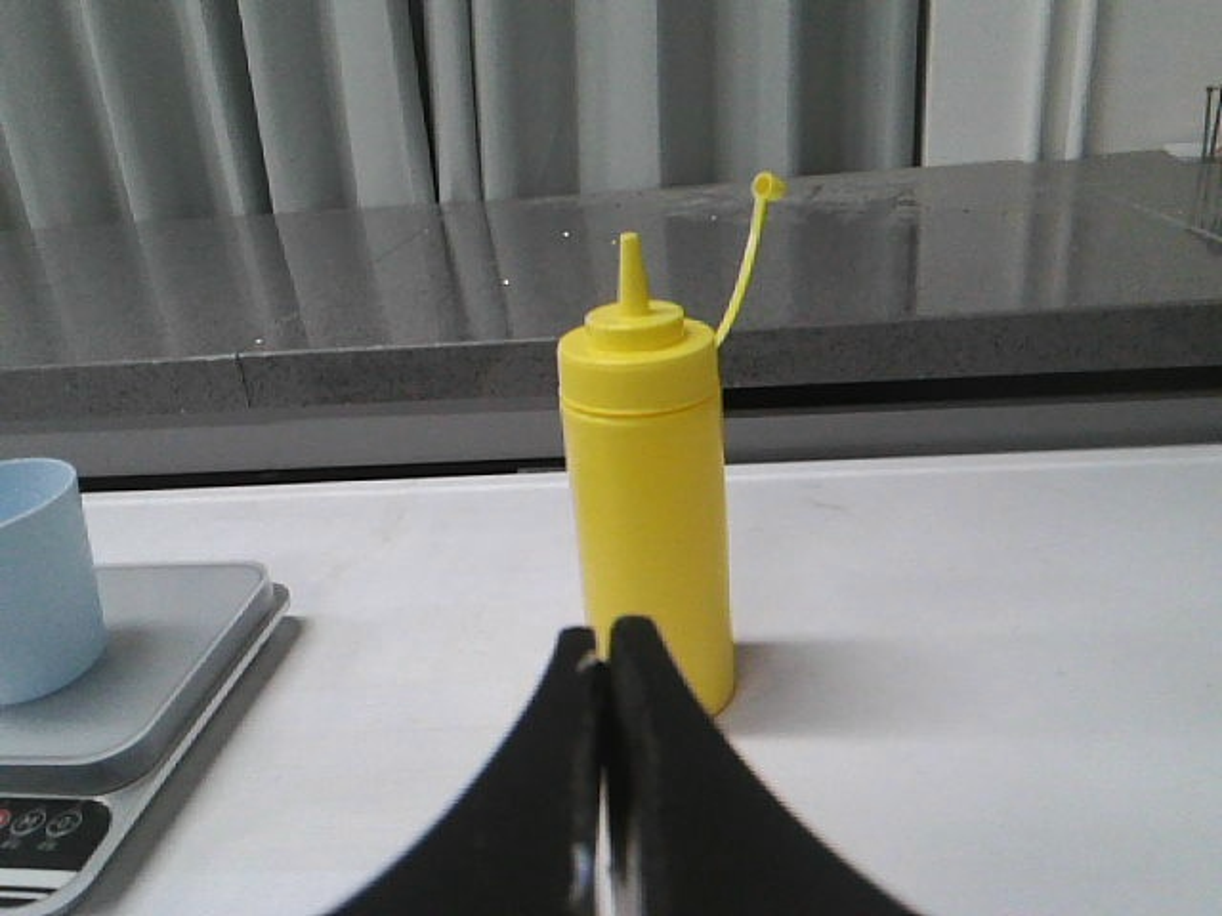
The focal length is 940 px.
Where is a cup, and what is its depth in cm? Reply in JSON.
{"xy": [52, 634], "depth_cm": 39.8}
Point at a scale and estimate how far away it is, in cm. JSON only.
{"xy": [90, 749], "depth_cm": 37.5}
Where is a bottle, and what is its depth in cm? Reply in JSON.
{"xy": [638, 367], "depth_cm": 34.1}
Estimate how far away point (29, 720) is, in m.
0.393
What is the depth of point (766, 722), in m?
0.407
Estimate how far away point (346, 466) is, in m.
0.689
